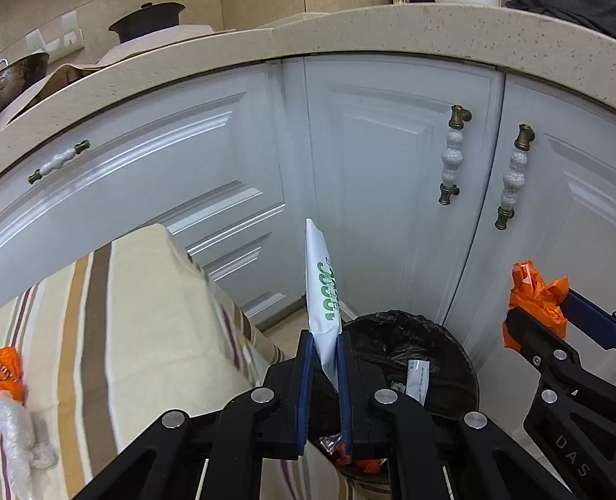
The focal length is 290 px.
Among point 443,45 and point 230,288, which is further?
point 230,288

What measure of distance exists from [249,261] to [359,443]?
618 millimetres

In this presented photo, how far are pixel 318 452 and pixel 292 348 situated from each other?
23.68 inches

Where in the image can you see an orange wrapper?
(0,375)

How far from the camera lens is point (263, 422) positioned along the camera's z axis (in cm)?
6.9

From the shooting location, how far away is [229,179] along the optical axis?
532 mm

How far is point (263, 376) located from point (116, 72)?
45.2 cm

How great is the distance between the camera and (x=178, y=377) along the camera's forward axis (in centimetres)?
15.9

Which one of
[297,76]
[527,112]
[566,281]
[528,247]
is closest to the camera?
[566,281]

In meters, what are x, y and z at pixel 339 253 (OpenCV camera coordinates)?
(0.069, 0.006, 0.625)

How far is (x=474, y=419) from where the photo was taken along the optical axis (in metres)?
0.059

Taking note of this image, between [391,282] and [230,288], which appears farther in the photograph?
[230,288]

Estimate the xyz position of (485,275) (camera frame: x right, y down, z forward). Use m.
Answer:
(0.232, 0.031, 0.327)

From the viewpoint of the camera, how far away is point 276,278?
74.0 centimetres

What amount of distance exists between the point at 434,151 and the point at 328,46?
0.214m

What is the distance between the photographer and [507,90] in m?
0.202

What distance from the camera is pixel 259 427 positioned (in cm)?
6.7

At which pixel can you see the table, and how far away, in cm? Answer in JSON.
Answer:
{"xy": [129, 314], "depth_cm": 20.6}

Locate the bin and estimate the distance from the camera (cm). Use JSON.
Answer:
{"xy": [400, 337], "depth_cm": 45.8}

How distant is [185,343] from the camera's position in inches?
7.12

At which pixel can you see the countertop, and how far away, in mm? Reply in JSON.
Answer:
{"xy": [372, 28], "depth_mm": 262}
